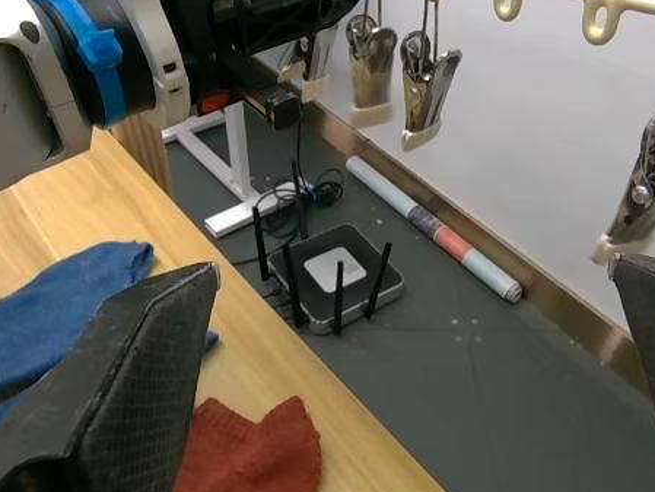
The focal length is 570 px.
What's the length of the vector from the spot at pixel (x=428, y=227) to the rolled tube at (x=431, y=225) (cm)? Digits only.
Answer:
0.8
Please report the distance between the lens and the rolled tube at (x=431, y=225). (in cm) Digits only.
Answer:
131.1
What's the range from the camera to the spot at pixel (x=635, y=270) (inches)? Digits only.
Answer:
3.8
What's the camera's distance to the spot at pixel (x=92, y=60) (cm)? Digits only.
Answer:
19.4
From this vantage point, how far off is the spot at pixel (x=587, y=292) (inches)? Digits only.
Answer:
43.8
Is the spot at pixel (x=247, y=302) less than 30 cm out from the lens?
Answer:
no
